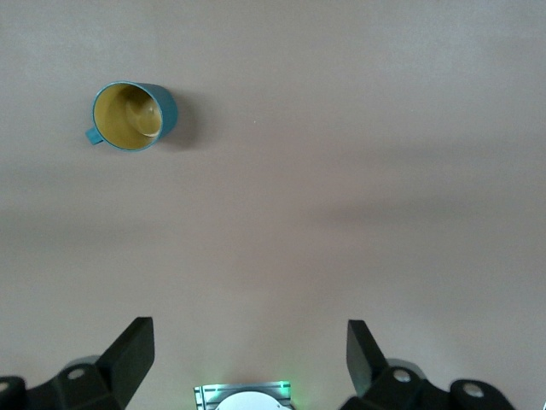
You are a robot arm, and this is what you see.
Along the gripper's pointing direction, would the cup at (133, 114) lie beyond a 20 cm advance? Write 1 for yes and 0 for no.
1
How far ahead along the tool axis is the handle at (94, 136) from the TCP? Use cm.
26.1 cm along the approach axis.
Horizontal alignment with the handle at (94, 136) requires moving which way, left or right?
Left, no doubt.
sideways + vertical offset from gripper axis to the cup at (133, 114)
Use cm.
The gripper should go 19.2 cm left and 15.5 cm up.
